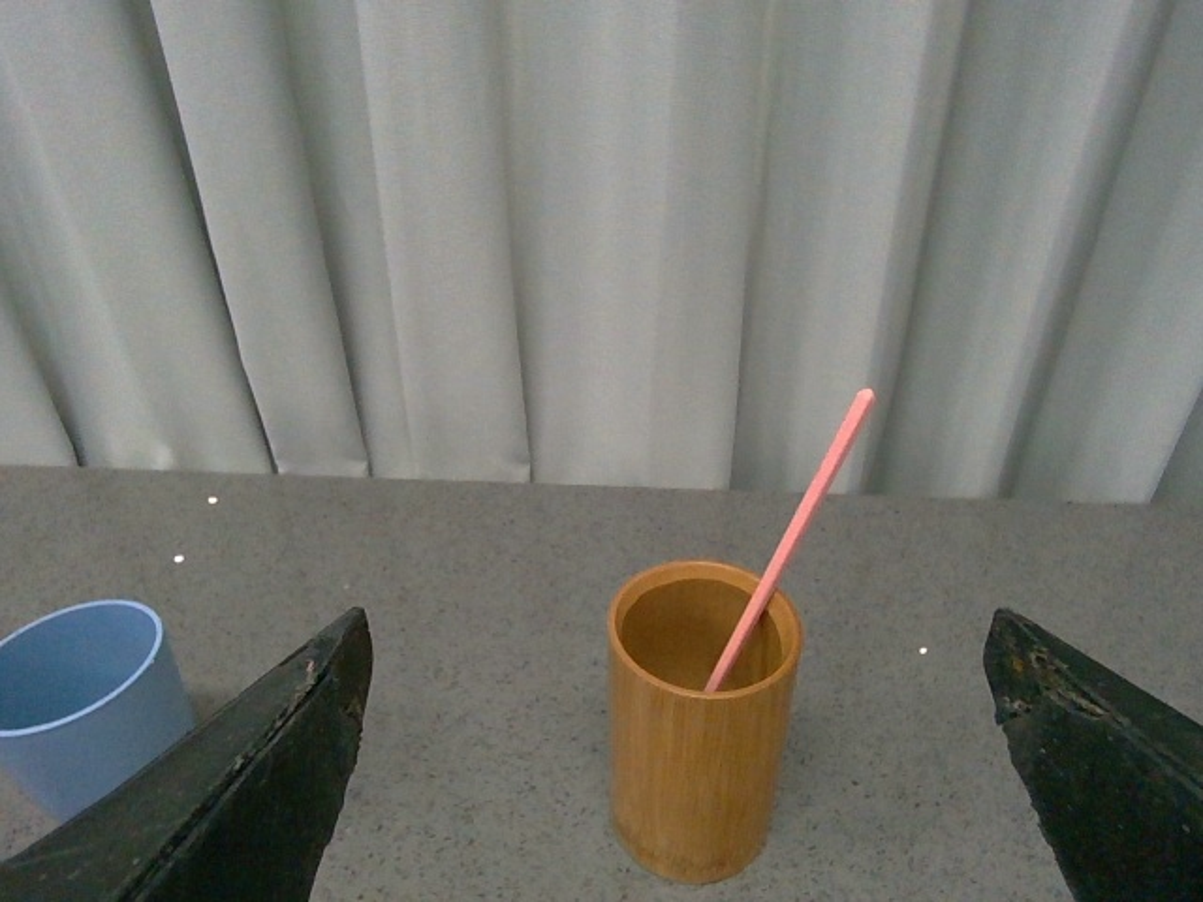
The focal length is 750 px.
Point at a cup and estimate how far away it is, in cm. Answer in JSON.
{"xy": [696, 756], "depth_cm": 30.0}
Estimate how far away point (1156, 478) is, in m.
0.613
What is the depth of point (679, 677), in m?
0.371
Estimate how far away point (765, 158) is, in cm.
54.0
